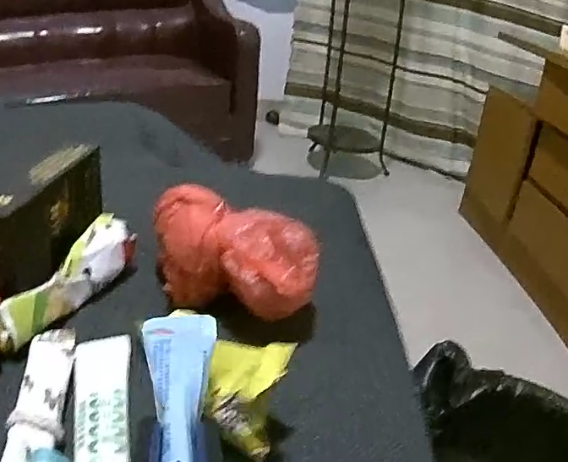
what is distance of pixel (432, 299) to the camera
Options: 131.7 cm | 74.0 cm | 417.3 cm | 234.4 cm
131.7 cm

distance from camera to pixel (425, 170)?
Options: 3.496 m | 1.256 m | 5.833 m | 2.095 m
2.095 m

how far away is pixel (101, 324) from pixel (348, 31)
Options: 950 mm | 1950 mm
1950 mm

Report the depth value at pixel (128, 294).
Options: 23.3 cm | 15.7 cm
23.3 cm

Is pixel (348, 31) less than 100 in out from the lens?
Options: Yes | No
Yes

